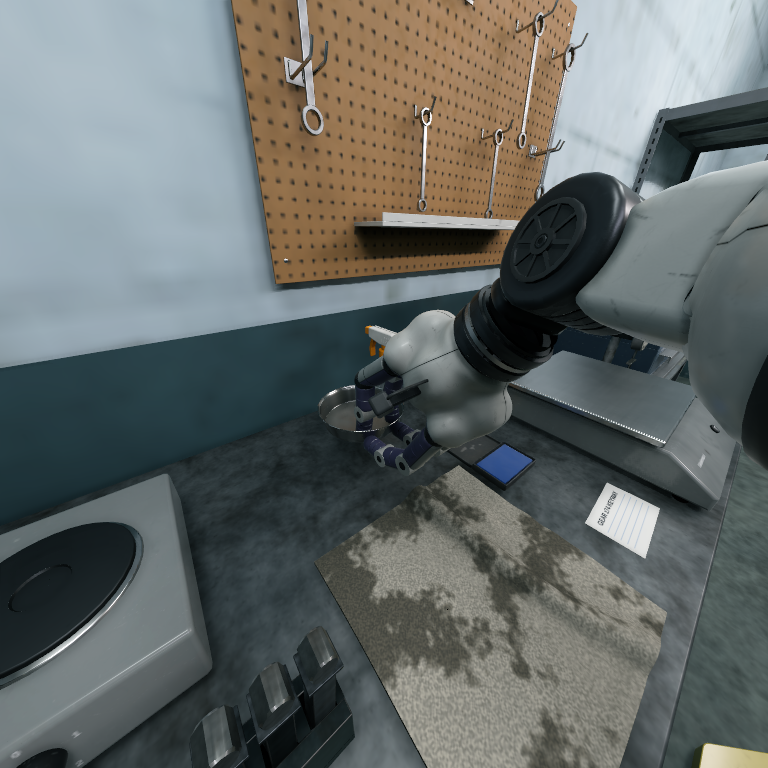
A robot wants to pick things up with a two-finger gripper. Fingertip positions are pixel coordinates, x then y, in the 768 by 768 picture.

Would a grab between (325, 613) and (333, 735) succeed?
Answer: Yes

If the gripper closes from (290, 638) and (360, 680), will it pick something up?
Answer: Yes

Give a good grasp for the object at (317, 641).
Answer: [[293, 635], [347, 706]]

